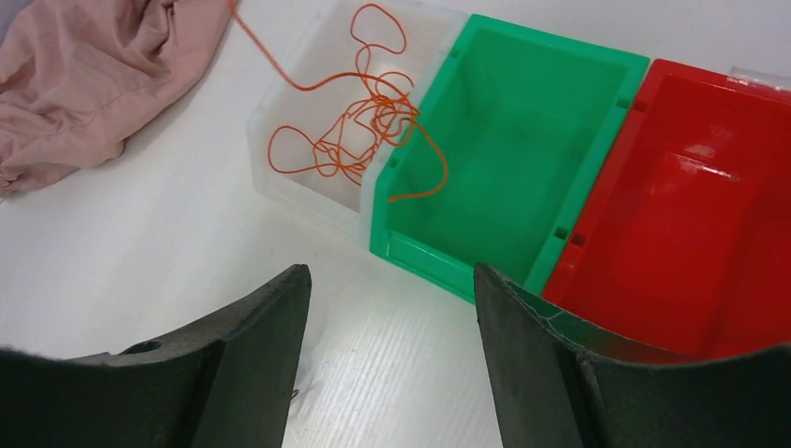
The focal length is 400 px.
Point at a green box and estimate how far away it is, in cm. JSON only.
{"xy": [525, 105], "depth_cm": 33.0}
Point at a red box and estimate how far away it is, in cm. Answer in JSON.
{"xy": [673, 266], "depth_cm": 27.4}
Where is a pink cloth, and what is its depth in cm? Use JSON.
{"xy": [103, 58], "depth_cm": 41.6}
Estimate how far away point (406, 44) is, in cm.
33.2
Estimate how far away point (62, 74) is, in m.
0.43
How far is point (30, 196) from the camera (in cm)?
46.1
